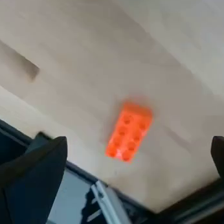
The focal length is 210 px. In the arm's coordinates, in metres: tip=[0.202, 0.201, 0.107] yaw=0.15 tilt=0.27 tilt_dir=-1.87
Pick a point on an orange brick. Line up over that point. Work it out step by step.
Orange brick: at (129, 131)
Going straight down, the gripper lands at: (144, 65)
Offset right in the image ≈ -0.011 m
Offset up in the image ≈ -0.065 m
Image right, in the arm's axes = (cos(yaw), sin(yaw)) = (cos(0.15), sin(0.15)) = (0.989, 0.149)
Image up, in the arm's axes = (-sin(yaw), cos(yaw)) = (-0.149, 0.989)
Move = offset right × image right + offset up × image up = -0.011 × (0.989, 0.149) + (-0.065) × (-0.149, 0.989) = (-0.001, -0.066) m
Target = tip + move = (0.202, 0.201) + (-0.001, -0.066) = (0.201, 0.135) m
Distance to move = √((-0.001)² + (-0.066)²) = 0.066 m
Lined up before moving (within 0.02 m)? 0.066 ≥ 0.02, so no
